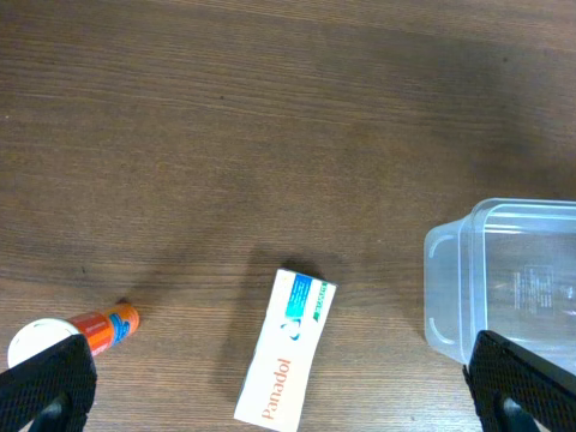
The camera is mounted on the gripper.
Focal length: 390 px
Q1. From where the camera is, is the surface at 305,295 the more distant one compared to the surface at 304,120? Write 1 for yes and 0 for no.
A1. 0

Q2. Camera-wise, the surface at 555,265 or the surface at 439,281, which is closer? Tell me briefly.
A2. Pretty sure it's the surface at 439,281.

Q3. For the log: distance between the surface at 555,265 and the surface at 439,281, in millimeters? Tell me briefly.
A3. Roughly 141 millimeters.

